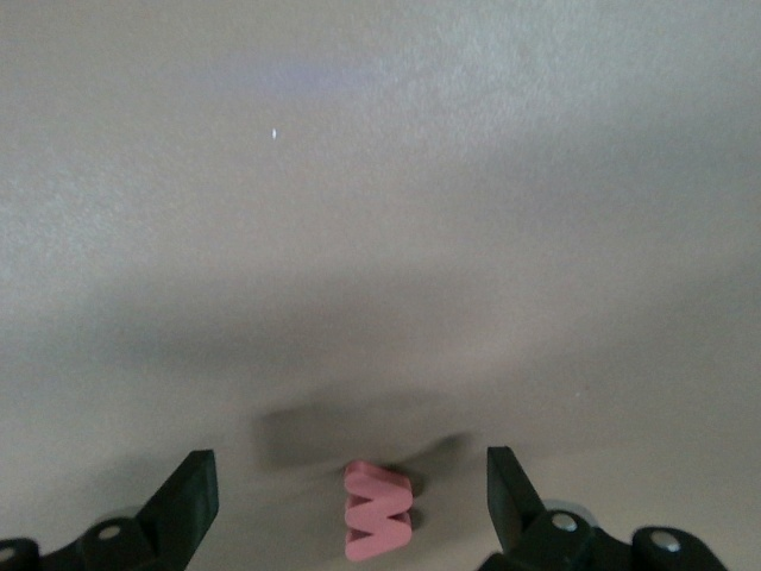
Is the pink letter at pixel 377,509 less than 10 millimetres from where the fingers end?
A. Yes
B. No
B
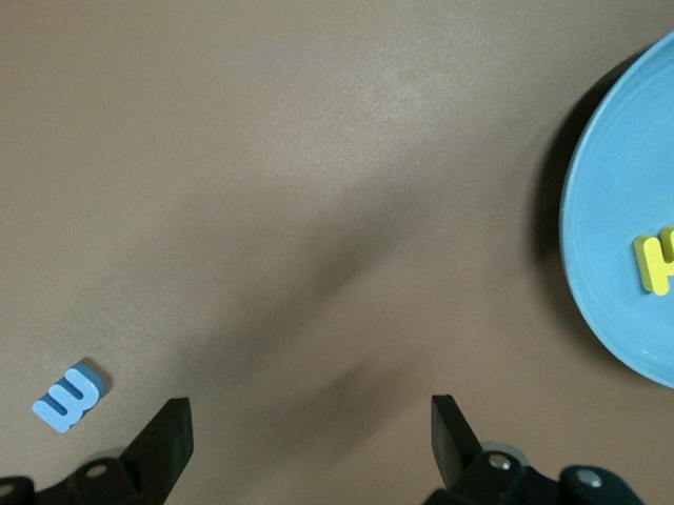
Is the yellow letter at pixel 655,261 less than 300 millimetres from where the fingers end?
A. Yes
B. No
A
